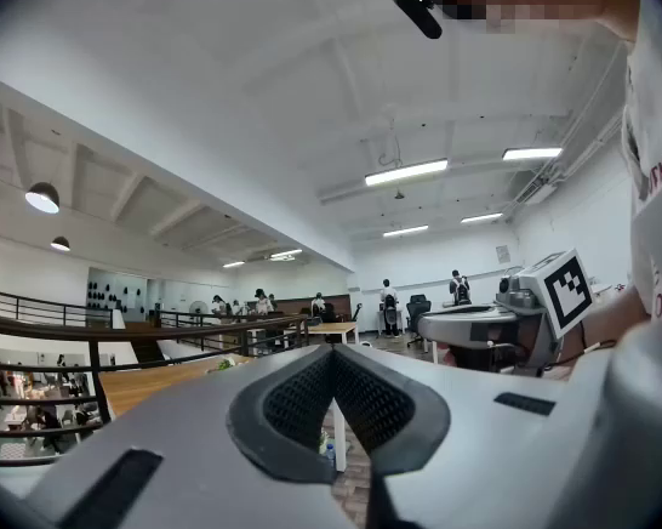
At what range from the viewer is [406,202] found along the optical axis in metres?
4.225

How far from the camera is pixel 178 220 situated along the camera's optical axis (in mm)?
3977

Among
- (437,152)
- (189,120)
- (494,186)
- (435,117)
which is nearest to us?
(189,120)

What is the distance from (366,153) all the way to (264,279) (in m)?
5.128

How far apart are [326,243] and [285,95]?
2.829m

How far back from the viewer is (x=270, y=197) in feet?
7.596

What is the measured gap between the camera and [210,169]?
1.418m

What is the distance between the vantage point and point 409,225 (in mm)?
5413

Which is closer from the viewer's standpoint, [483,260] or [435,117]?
[435,117]

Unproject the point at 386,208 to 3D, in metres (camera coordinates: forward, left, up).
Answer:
(4.443, -1.411, 1.438)

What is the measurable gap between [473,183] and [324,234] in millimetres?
3737

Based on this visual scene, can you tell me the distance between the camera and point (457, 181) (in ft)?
11.149

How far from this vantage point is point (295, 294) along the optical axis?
246.59 inches

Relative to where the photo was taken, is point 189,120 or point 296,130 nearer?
point 189,120

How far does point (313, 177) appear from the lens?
337.9 centimetres

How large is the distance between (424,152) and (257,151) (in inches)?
109.67

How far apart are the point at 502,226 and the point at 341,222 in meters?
5.354

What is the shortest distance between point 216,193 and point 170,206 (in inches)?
150.61

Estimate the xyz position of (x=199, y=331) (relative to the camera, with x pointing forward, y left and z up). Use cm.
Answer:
(120.4, 101.1, -52.9)

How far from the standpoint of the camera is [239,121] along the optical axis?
5.753ft

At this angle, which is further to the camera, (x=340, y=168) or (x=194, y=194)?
(x=340, y=168)

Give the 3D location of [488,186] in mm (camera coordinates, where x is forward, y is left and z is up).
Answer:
(3448, -3861, 1882)

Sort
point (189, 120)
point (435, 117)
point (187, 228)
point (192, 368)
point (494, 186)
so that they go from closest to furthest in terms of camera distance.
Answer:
1. point (192, 368)
2. point (189, 120)
3. point (435, 117)
4. point (494, 186)
5. point (187, 228)
